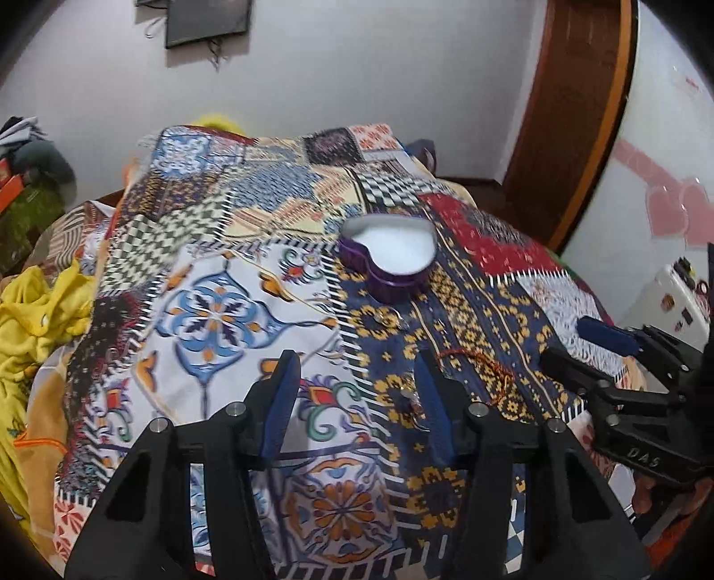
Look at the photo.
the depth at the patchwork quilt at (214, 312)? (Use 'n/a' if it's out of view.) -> about 7.0 in
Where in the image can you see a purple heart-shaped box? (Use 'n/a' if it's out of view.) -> (387, 257)
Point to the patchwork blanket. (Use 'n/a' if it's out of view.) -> (214, 277)
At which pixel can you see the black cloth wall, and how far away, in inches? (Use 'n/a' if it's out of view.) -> n/a
